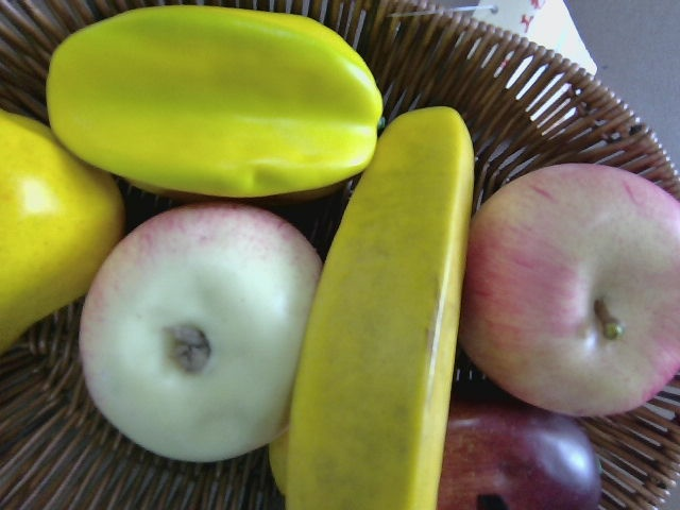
Compute the depth of the spot at pixel (x=632, y=39) in camera coordinates.
=> 0.222 m
Find the distance between the spot at pixel (x=359, y=361) and the spot at pixel (x=41, y=41).
=> 0.152 m
What's the distance to the spot at pixel (x=11, y=242) from the camera position?
=> 0.123 m
